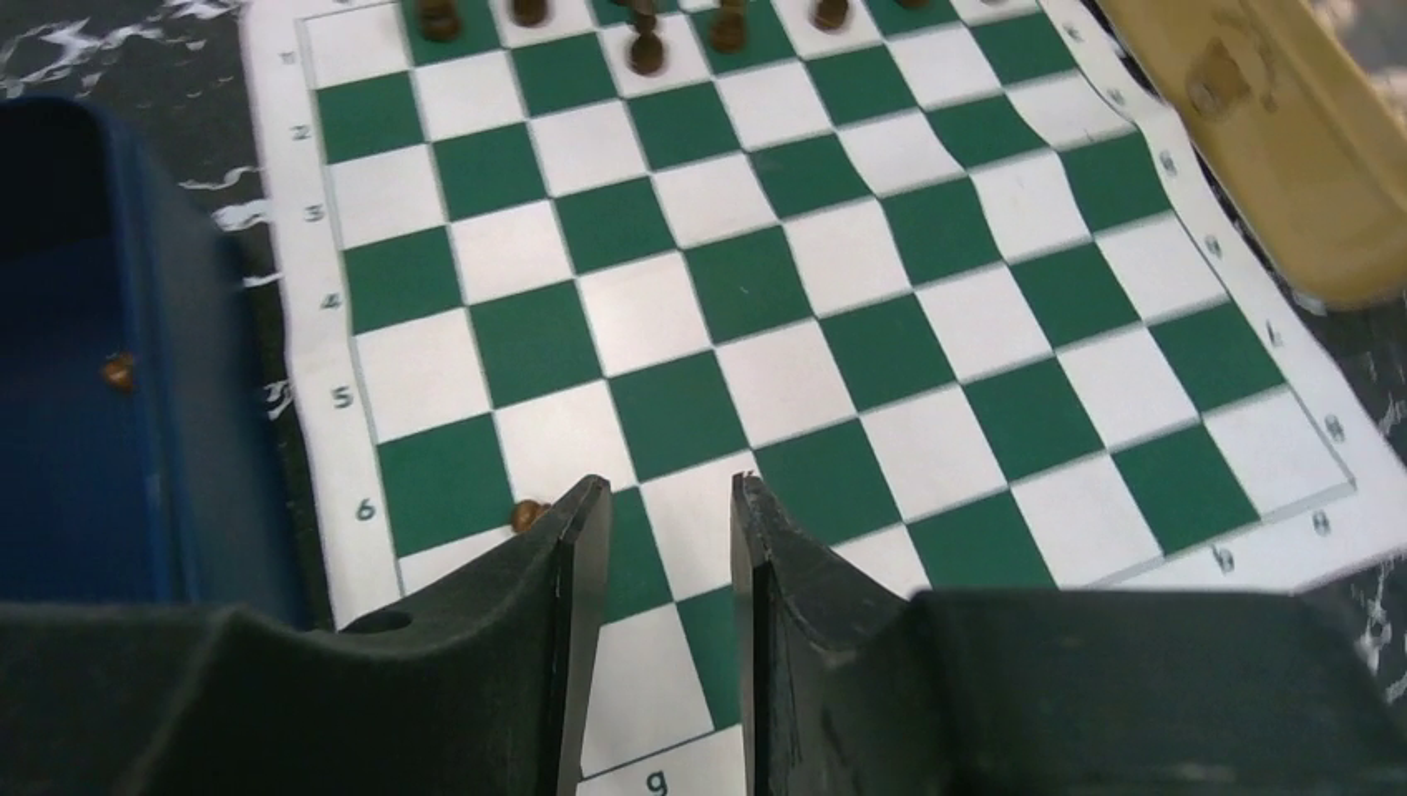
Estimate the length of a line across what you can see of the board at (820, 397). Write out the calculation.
True size ≈ 35.2 cm
Edge pixels: (296, 397), (1353, 397)
Apparent size = 1353 - 296 = 1057 px
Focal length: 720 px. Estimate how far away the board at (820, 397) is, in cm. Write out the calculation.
Distance = focal length × true size / apparent size = 720 × 35.2 / 1057 = 24.0 cm
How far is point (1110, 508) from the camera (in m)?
0.226
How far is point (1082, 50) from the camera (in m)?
0.295
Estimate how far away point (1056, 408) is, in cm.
23.7
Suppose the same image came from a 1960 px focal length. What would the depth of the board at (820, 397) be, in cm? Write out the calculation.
Distance = focal length × true size / apparent size = 1960 × 35.2 / 1057 = 65.3 cm
